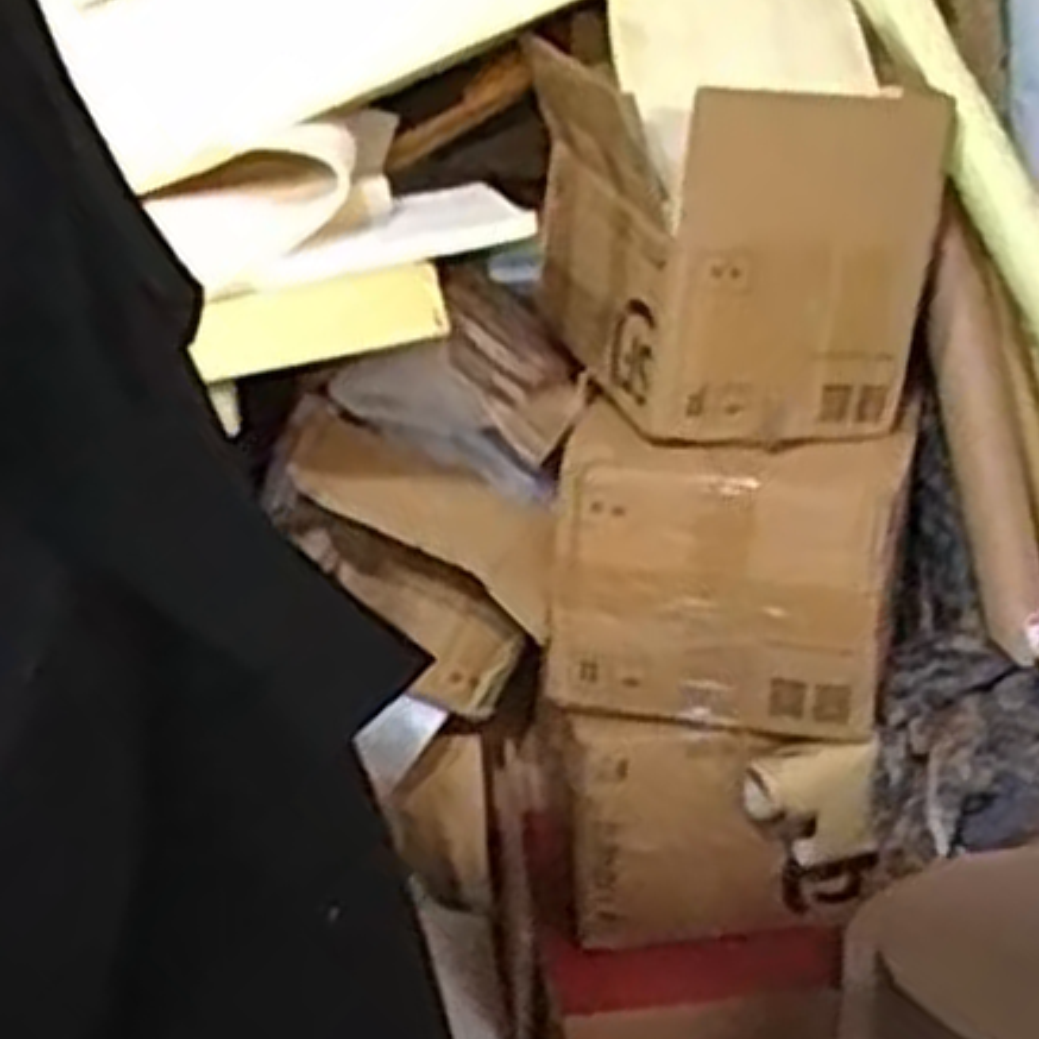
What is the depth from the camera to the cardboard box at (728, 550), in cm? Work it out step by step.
Opposite edges: (547, 571), (895, 571)
Actual size across the view ≈ 26.5 cm
Size in pixels = 895 - 547 = 348 px
Focal length ≈ 1800 px
Depth = focal length · actual size / size in pixels = 1800 · 26.5 / 348 = 137.1 cm
